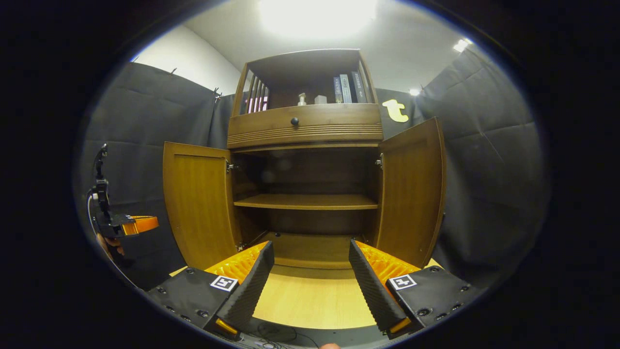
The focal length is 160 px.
**I need to know if the cabinet located at <305, 160> is closer than 2000 millimeters to the camera. Write 1 for yes and 0 for no.**
1

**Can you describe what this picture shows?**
A fisheye view from a gripper with orange and black fingers facing a wooden cabinet with its lower doors open, in a space lined with dark curtains.

**Let me know the depth of the drawer located at <305, 125>. Use millimetres.**
493

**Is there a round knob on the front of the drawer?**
Yes, a dark one.

**Which sits in front relative to the camera, the spot at pixel <273, 279> or the spot at pixel <292, 97>?**
spot at pixel <273, 279>

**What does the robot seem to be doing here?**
Apparently opening or reaching into a cabinet.

**What's farther from the viewpoint: the spot at pixel <380, 146> or the spot at pixel <381, 102>?**
spot at pixel <381, 102>

